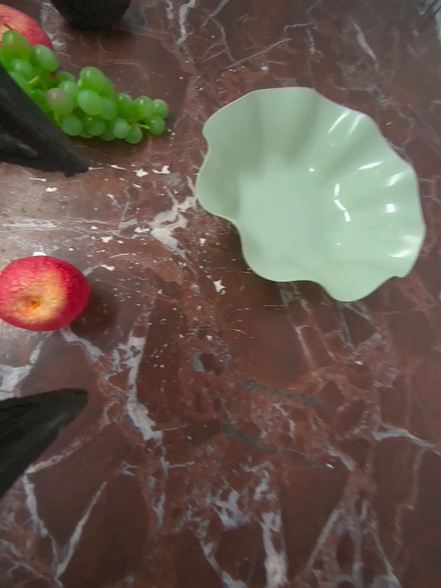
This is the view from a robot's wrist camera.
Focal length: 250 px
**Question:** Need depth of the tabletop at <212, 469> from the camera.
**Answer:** About 22.0 cm

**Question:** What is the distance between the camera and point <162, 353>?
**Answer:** About 22.7 cm

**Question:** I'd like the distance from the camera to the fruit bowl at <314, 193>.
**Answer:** About 29.9 cm

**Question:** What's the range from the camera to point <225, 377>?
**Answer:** About 23.7 cm

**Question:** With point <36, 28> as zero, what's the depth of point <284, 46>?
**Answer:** About 14.9 cm

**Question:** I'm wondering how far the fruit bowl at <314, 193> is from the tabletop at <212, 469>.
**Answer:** About 30.5 cm

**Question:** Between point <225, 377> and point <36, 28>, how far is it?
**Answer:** About 35.5 cm

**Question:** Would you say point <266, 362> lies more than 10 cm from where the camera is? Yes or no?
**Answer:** Yes

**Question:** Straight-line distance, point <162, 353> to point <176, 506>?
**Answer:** About 11.8 cm

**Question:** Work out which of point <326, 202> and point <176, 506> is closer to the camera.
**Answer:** Point <176, 506>

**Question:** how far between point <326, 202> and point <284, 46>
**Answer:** About 27.2 cm

